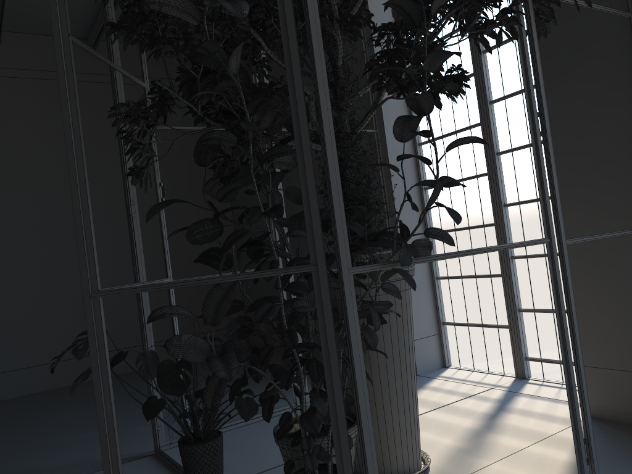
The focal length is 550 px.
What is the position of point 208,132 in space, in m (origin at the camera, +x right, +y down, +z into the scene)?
(-0.36, -0.35, 1.85)

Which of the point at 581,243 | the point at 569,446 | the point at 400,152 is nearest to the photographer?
the point at 569,446

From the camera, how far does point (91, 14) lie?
6.43 m

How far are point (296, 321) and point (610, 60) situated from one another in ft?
7.47

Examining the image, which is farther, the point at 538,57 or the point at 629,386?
the point at 629,386

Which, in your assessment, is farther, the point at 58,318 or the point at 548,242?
the point at 58,318

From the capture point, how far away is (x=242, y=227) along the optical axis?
9.12 feet

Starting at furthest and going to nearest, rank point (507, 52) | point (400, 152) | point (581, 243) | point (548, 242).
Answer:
1. point (400, 152)
2. point (507, 52)
3. point (581, 243)
4. point (548, 242)

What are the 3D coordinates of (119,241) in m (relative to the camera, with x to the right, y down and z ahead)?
(-2.53, 0.06, 7.05)

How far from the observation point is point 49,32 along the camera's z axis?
675cm

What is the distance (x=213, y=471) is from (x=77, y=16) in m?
5.81

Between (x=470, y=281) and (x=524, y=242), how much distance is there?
261 centimetres

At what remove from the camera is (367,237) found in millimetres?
2532

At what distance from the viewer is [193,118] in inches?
305

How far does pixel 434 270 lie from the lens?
5.11 meters

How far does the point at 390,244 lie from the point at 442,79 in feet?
2.40

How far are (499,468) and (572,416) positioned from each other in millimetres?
651

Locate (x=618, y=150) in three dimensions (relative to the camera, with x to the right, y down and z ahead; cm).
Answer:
(169, -48, 305)

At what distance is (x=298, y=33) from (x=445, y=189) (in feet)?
7.39

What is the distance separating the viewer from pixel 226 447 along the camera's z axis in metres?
3.64

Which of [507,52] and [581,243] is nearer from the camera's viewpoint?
[581,243]

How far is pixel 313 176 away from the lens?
1.74 m

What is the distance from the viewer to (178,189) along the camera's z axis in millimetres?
7537
